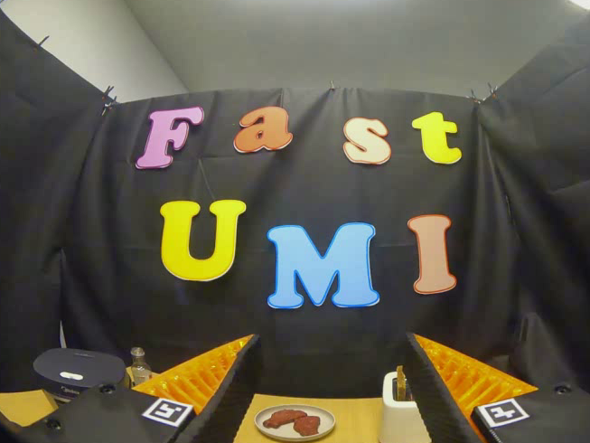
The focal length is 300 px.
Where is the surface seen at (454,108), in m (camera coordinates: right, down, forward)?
(0.748, -0.626, 1.140)

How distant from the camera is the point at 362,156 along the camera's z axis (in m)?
1.04

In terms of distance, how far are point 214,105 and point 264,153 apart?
0.39m

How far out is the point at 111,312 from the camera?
90.4cm

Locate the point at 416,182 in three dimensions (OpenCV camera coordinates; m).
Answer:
(0.441, -0.164, 0.985)

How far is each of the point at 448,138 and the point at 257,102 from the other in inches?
33.24

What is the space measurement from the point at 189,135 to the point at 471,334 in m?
1.37

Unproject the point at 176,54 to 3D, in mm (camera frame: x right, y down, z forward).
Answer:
(-1314, -1936, 2369)

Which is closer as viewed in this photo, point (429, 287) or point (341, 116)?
point (429, 287)

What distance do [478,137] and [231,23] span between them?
2380 millimetres

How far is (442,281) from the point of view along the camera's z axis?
2.771ft

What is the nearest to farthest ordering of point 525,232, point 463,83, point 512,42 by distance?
point 525,232, point 512,42, point 463,83

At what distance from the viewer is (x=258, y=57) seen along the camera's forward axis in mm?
2445

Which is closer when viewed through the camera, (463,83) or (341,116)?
(341,116)

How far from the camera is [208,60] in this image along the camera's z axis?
8.137 feet

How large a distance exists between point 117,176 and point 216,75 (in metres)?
2.30

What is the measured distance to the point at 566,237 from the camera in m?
0.58

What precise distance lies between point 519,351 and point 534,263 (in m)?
0.35

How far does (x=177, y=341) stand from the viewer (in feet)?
2.82

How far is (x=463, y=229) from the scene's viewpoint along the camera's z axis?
90.7cm

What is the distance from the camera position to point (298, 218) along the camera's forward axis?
0.96 metres

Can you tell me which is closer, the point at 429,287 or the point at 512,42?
the point at 429,287

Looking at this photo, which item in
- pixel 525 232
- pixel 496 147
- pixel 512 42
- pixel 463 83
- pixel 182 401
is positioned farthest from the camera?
pixel 463 83
